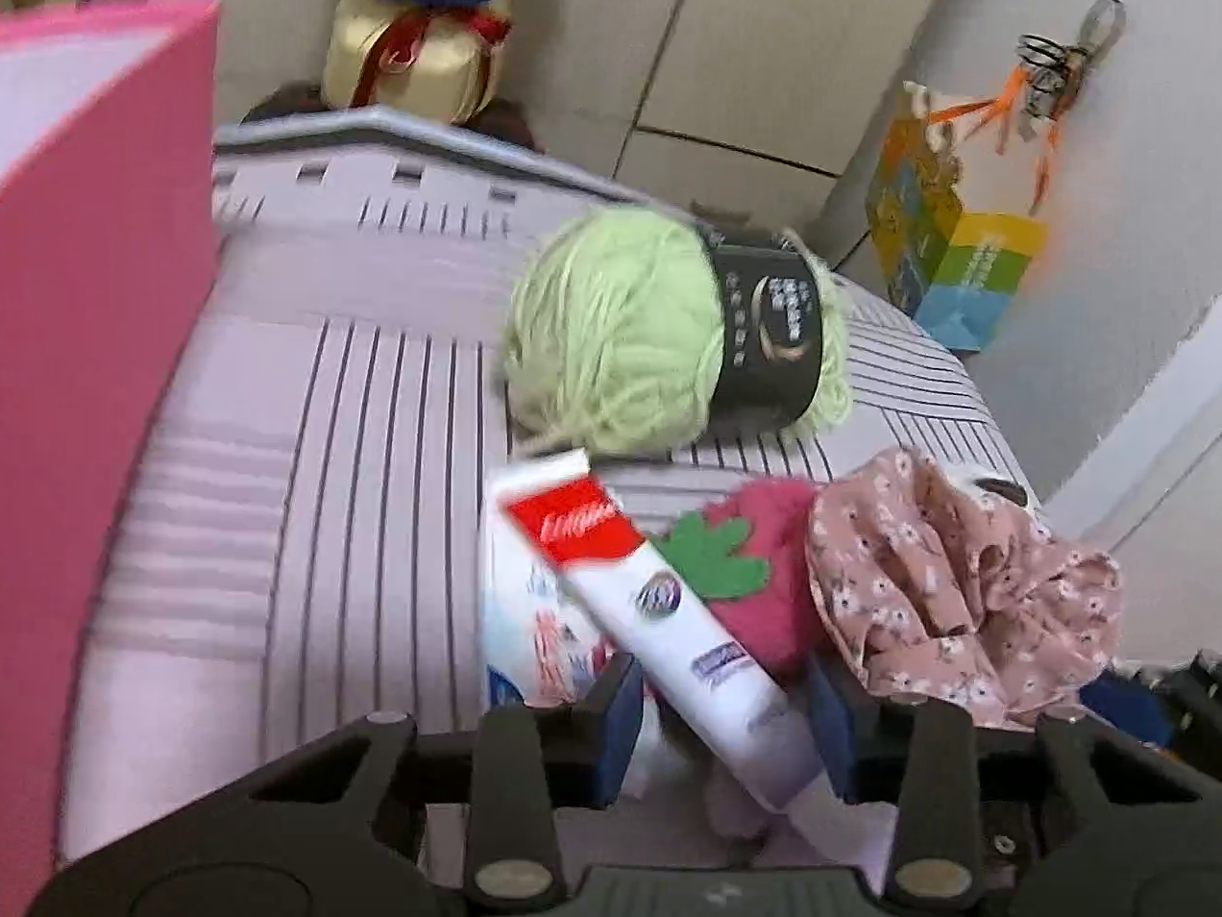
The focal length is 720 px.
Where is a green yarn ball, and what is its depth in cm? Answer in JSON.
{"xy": [612, 342], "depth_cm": 19.2}
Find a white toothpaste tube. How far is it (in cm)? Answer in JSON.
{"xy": [564, 511], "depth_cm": 19.4}
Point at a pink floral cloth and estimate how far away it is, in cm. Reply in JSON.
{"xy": [948, 593], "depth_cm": 16.2}
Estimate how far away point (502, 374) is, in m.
0.26
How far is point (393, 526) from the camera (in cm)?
19.7
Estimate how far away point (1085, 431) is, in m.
0.63
